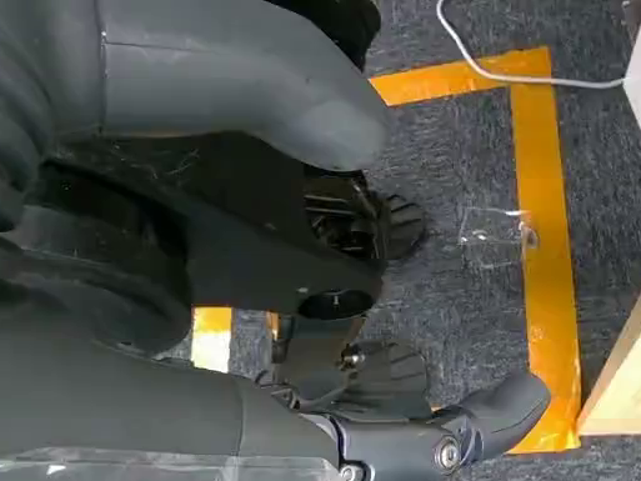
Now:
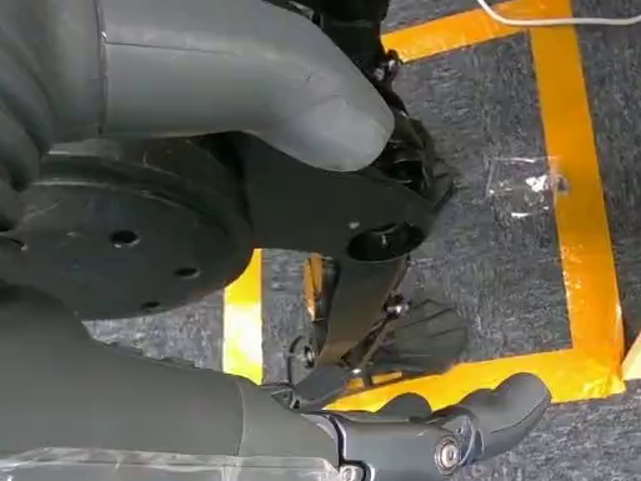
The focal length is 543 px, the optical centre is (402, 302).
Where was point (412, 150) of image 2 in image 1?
[365, 221]
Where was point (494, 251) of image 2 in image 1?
[461, 299]
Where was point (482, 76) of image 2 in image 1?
[462, 127]
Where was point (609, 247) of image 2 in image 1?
[572, 304]
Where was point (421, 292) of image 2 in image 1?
[388, 335]
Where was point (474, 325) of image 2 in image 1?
[436, 371]
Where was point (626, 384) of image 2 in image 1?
[581, 439]
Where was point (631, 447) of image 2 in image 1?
out of view
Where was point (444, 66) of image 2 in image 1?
[426, 114]
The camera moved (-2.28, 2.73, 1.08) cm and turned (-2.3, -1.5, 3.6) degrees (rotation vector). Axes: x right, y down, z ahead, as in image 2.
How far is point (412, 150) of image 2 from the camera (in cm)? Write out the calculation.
Same point in image 1: (365, 221)
Lens distortion: small
With the camera's turn undone = (365, 221) rotated by (2.3, 1.5, -3.6) degrees = (373, 201)
Disparity in y = 201 − 150 = 51 px
Pixels from centre = 201 − 302 = -101 px
Depth = (focal length × move down − pixels from centre × move ahead) ÷ disparity = (543 × 2.73 − (-101) × 1.08) ÷ 51 = (1482.39 − (-109.08)) ÷ 51 = 1591.47 ÷ 51 = 31.2 cm
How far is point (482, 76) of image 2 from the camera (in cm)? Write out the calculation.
Same point in image 1: (462, 127)
Lens distortion: small
With the camera's turn undone = (462, 127) rotated by (2.3, 1.5, -3.6) degrees = (465, 98)
Disparity in y = 98 − 76 = 22 px
Pixels from centre = 98 − 302 = -204 px
Depth = (focal length × move down − pixels from centre × move ahead) ÷ disparity = (543 × 2.73 − (-204) × 1.08) ÷ 22 = (1482.39 − (-220.32)) ÷ 22 = 1702.71 ÷ 22 = 77.4 cm
